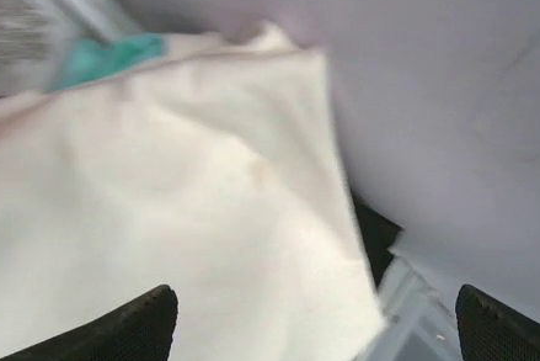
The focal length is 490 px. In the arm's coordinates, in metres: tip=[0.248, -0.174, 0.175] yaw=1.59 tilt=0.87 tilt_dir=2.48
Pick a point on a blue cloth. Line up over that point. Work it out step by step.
Blue cloth: pixel (90, 60)
Spot straight below the gripper: (180, 229)
Gap right in the picture ≈ -0.024 m
Gap up in the picture ≈ 0.080 m
Picture right, in the arm's axes = (cos(yaw), sin(yaw)) = (cos(1.59), sin(1.59)) = (-0.019, 1.000)
Picture up, in the arm's axes = (-sin(yaw), cos(yaw)) = (-1.000, -0.019)
Move = gap right · picture right + gap up · picture up = -0.024 · (-0.019, 1.000) + 0.080 · (-1.000, -0.019) = (-0.080, -0.026) m
Target = tip + move = (0.248, -0.174) + (-0.080, -0.026) = (0.168, -0.200) m
Length of the move = √((-0.080)² + (-0.026)²) = 0.084 m
Lined up to begin with (within 0.02 m)? 0.084 ≥ 0.02, so no
